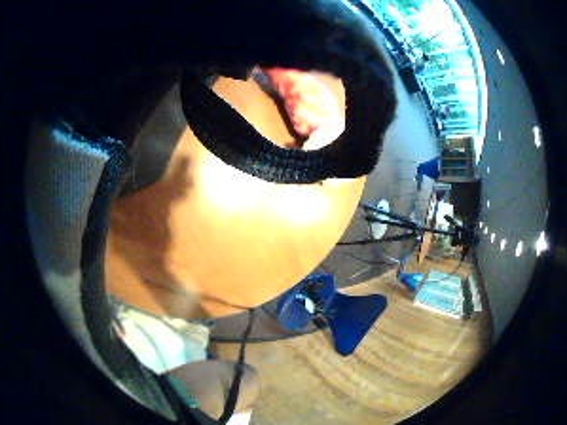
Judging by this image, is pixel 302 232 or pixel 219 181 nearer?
pixel 219 181

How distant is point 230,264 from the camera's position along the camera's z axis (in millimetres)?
246

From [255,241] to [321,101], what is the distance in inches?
11.04

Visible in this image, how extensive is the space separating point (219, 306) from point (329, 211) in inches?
12.54

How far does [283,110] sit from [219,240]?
28.0 cm

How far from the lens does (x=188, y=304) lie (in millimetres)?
217

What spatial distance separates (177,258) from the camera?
20.2 centimetres

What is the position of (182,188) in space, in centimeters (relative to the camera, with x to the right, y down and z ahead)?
(-15.7, -3.5, 19.2)

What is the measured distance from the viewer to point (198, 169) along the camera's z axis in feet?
0.65

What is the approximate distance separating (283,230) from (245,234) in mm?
75

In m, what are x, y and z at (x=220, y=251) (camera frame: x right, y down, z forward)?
(-0.109, 0.069, 0.235)

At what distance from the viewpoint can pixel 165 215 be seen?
0.18 meters

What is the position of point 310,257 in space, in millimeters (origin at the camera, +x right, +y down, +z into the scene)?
(61, 103, 321)

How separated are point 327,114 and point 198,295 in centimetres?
40.8

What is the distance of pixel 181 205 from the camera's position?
19.5cm

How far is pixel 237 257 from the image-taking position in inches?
9.86

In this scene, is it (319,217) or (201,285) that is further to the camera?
(319,217)

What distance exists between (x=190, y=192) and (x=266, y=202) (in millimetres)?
130

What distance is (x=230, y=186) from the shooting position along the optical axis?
0.738 ft

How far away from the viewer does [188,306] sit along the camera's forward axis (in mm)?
217
